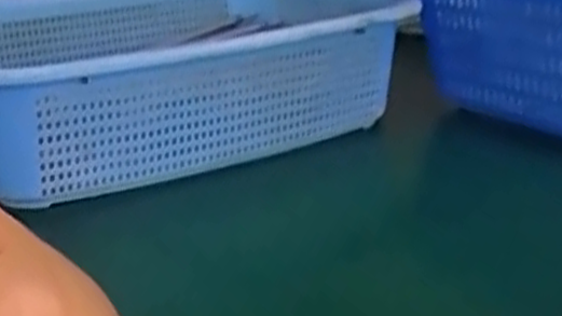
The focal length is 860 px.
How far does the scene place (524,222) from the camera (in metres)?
0.580

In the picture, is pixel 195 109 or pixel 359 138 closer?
pixel 195 109

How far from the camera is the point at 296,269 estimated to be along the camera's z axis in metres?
0.631

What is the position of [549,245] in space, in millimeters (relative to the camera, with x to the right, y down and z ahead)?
(177, 57, 577)

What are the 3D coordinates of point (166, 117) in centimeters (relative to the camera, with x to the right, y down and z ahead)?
(-6.5, -2.3, 48.7)

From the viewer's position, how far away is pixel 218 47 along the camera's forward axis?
466 millimetres

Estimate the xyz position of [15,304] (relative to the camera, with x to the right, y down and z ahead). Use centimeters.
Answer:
(-8.2, 4.6, 26.4)

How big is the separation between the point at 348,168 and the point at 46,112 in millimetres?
232

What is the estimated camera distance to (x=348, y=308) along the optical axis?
63.0 centimetres

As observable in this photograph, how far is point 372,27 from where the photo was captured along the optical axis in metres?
0.517

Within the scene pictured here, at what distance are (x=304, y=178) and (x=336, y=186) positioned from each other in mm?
23

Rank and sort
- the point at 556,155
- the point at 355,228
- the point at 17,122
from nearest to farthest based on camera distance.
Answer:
the point at 17,122 → the point at 556,155 → the point at 355,228

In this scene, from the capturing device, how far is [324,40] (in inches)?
20.30

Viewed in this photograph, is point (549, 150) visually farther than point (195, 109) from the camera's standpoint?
Yes

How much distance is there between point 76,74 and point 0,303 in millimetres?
194

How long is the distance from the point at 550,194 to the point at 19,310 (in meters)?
0.398

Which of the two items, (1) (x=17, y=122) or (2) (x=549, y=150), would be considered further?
(2) (x=549, y=150)

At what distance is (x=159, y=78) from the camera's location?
46.4 centimetres

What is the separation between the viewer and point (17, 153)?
0.454 meters

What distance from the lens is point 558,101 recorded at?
0.535m

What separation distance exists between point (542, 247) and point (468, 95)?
11.3 centimetres

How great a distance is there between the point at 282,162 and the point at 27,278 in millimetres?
336

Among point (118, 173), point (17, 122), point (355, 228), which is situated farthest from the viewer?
point (355, 228)
